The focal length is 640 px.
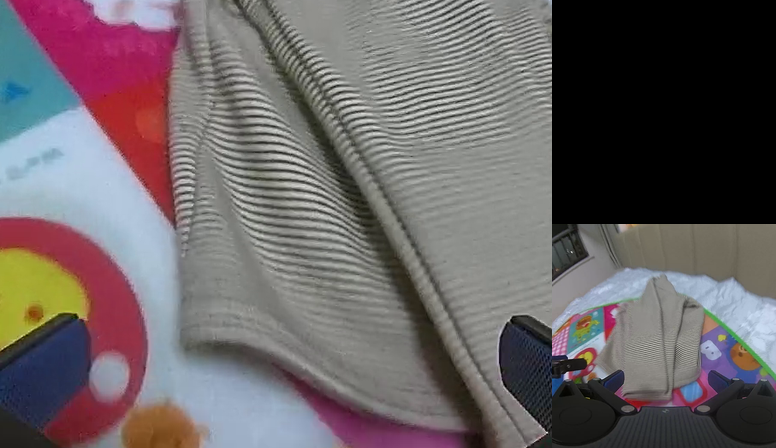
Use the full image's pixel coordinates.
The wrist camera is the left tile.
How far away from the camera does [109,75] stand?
316 mm

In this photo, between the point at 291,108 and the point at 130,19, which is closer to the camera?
the point at 291,108

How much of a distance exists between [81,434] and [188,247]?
0.274 ft

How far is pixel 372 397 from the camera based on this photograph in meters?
0.236

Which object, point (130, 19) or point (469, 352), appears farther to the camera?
point (130, 19)

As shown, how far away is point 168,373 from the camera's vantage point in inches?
9.31

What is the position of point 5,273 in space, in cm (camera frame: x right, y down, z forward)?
(-11.1, 2.2, 24.5)

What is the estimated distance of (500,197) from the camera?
0.835ft

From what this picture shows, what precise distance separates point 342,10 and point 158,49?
10.1cm

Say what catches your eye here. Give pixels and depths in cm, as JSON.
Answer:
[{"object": "beige ribbed garment", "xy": [403, 149], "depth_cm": 26.5}]

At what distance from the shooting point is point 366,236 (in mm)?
263

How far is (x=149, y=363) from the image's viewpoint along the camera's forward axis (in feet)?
0.778

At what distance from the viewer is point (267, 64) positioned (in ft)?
0.993

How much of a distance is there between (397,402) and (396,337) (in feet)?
0.087

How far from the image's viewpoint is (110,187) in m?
0.278

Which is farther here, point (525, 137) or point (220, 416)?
point (525, 137)

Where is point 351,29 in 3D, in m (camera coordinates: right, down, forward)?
(0.037, -0.097, 0.306)

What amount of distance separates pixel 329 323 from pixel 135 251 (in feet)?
0.280
